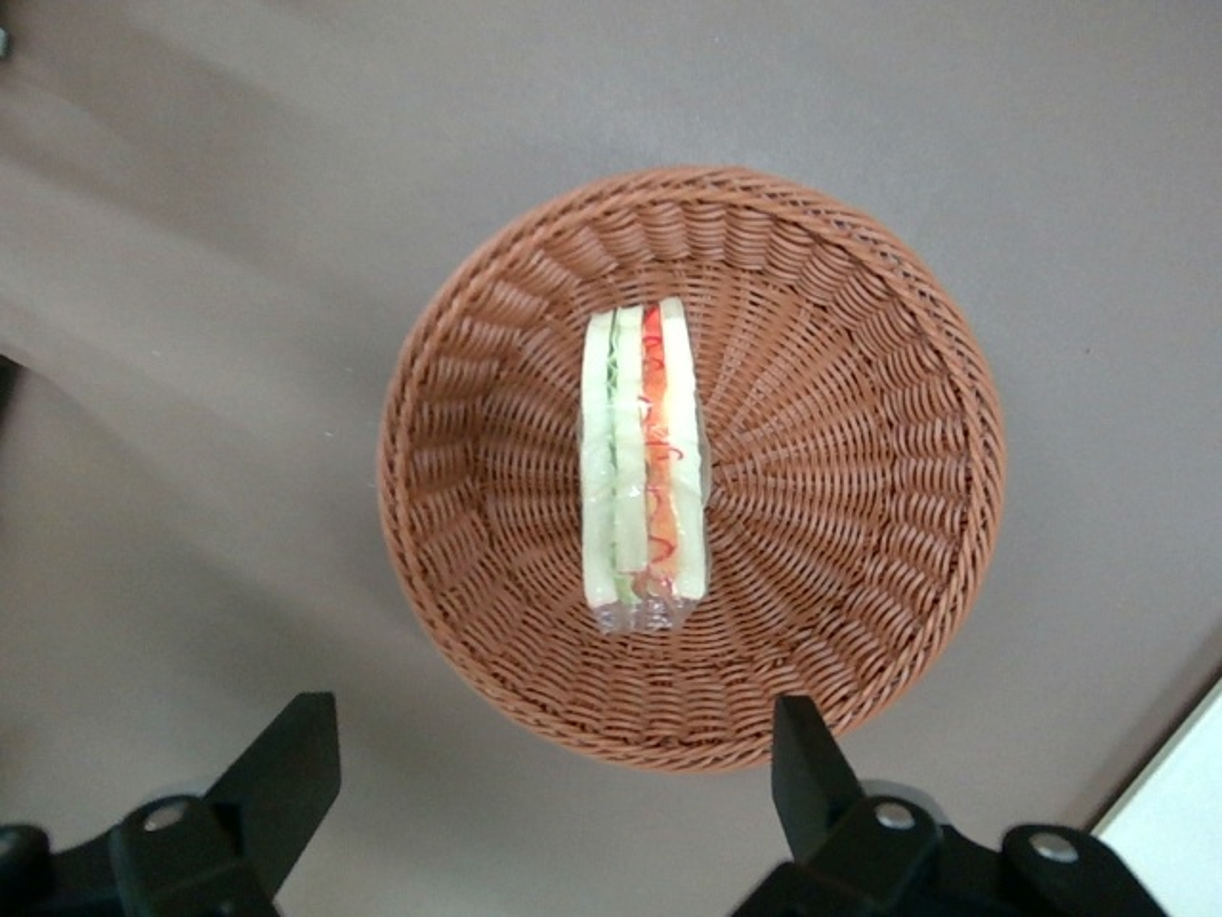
Depth check: which is nearer the camera, the basket or the sandwich? Answer: The sandwich sits closer.
I'd like to know the width of the basket. Answer: It measures about 29.0 centimetres.
